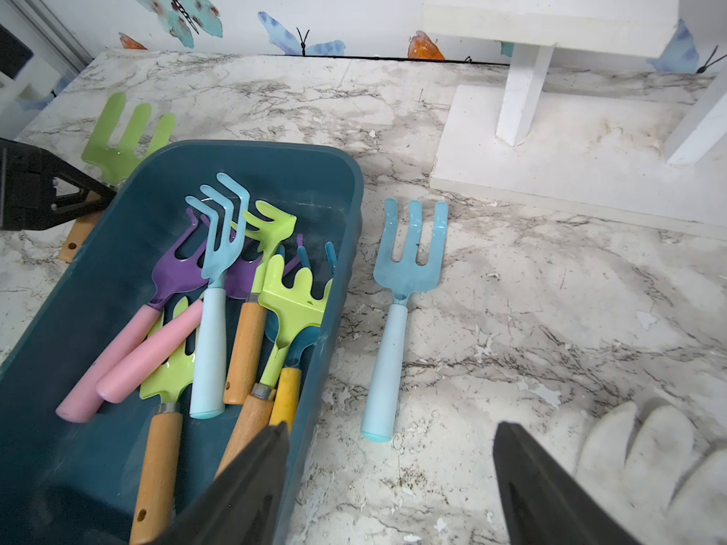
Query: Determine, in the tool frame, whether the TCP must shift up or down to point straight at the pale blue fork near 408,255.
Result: down
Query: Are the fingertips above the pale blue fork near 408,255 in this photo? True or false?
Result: false
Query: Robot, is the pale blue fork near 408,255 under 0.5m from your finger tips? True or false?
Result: true
